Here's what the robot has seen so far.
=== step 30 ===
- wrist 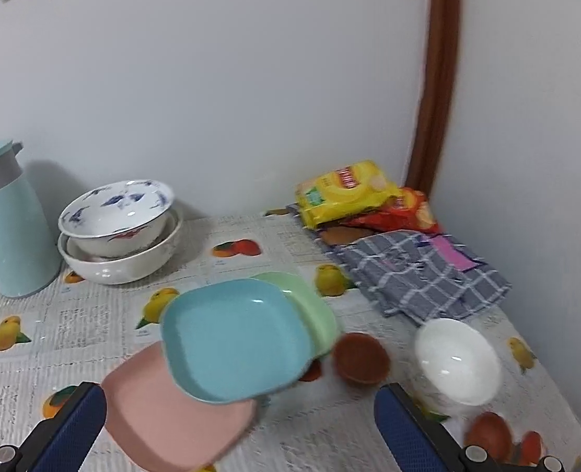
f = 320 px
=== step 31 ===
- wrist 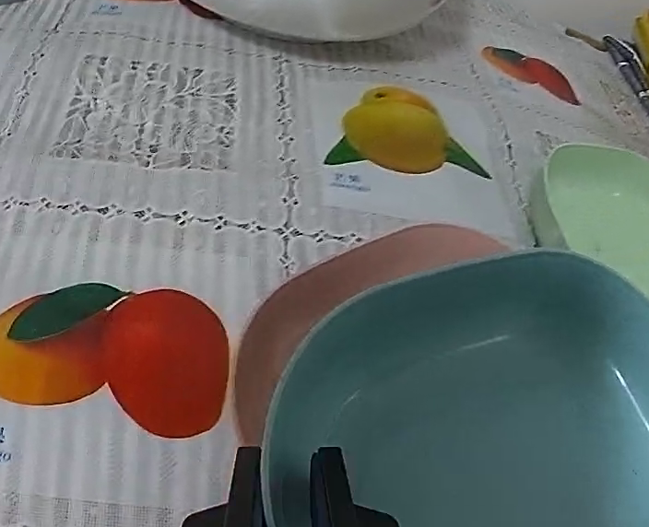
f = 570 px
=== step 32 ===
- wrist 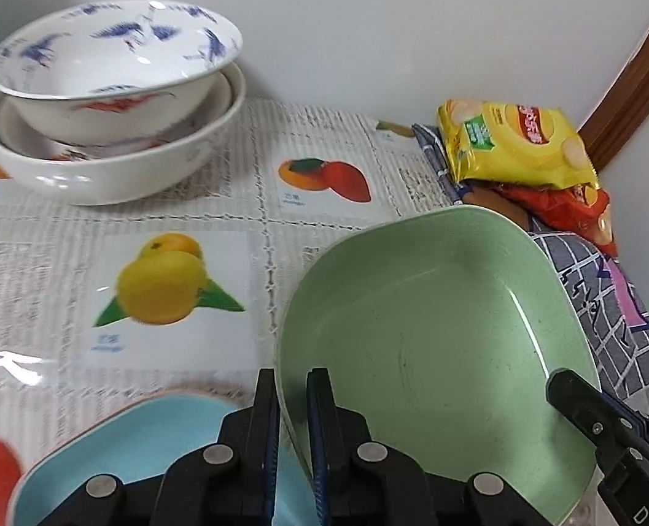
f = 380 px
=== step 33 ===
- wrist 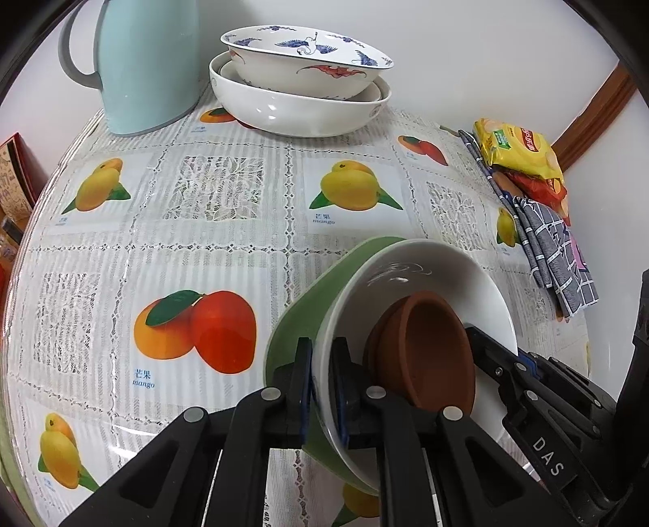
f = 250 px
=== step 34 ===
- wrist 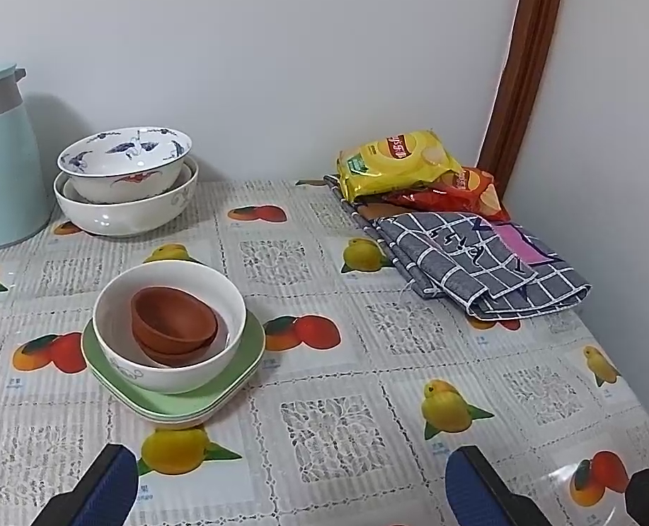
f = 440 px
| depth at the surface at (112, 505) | 3.3 inches |
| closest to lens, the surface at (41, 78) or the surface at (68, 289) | the surface at (68, 289) |
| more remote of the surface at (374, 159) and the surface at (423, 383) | the surface at (374, 159) |
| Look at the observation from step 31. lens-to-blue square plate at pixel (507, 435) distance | 5.9 inches |
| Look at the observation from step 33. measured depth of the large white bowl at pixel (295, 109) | 6.5 inches |
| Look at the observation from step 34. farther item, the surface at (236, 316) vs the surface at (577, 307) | the surface at (577, 307) |
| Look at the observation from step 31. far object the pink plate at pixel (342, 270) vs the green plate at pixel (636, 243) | the green plate |
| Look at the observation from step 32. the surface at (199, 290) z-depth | 8.5 inches |
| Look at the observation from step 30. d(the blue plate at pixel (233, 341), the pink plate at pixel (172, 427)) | 4.4 inches |
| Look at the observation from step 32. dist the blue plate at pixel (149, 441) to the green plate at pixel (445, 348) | 5.7 inches |
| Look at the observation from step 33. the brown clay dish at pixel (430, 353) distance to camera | 4.8 inches |
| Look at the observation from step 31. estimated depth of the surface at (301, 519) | 4.6 inches |
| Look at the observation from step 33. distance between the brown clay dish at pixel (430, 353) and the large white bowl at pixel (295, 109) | 7.8 inches |
